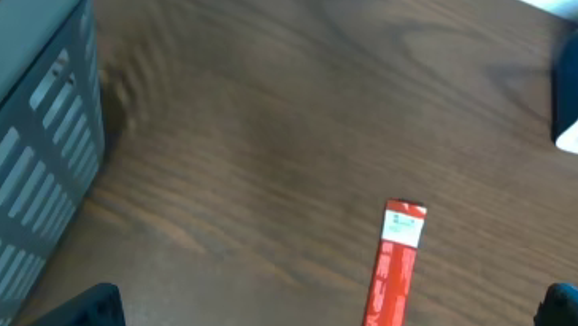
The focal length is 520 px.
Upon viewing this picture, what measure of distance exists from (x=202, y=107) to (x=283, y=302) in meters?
0.170

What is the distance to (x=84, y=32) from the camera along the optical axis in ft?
0.750

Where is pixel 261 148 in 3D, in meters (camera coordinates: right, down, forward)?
(-0.022, -0.012, 0.432)

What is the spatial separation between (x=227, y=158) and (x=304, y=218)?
79 mm

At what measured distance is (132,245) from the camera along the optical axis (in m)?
0.394

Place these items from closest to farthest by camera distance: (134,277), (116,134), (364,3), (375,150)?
1. (134,277)
2. (116,134)
3. (375,150)
4. (364,3)

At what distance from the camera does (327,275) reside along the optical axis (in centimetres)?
41.0

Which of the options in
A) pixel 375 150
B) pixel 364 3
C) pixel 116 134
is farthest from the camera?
pixel 364 3

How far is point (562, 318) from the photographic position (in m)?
0.085

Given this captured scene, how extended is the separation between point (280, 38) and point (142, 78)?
0.411ft

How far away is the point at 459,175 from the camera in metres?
0.454

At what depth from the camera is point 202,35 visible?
17.86 inches

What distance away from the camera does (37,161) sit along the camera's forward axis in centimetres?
25.3

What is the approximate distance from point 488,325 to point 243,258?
8.12 inches

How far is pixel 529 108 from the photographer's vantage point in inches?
19.18

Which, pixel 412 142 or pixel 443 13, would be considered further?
pixel 443 13

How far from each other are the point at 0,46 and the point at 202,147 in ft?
0.951

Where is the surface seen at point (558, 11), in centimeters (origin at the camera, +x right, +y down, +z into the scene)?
(29.3, -16.4, 52.8)

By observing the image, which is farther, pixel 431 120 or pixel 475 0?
pixel 475 0

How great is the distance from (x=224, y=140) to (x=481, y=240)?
23.5 centimetres

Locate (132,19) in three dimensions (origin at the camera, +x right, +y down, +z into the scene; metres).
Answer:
(-0.134, -0.124, 0.447)

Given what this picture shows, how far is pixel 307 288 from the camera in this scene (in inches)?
15.94
